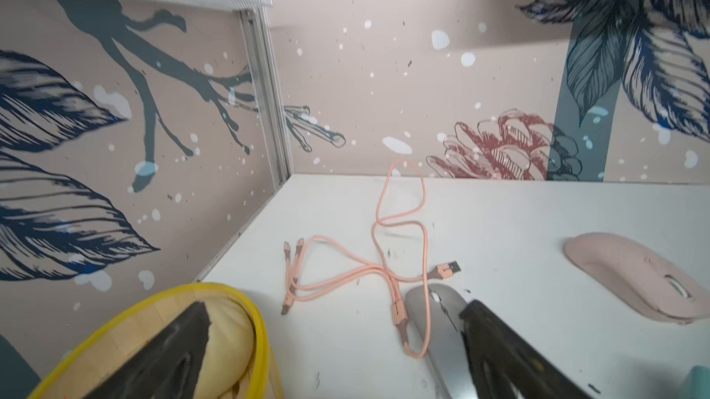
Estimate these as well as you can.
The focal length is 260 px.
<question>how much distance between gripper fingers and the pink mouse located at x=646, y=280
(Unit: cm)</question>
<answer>About 33.3cm</answer>
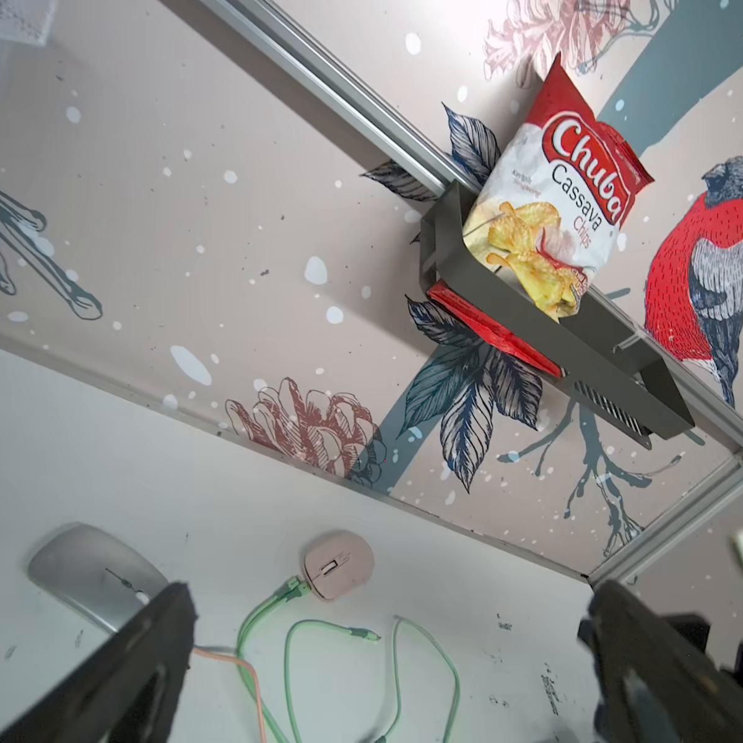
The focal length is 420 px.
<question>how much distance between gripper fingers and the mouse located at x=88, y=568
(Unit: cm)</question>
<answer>About 35.9cm</answer>
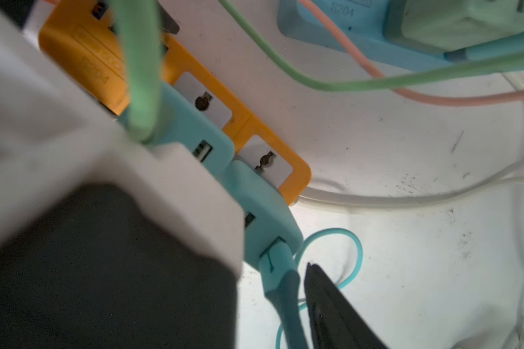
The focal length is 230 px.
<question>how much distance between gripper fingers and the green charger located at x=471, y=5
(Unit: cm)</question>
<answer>About 14.7cm</answer>
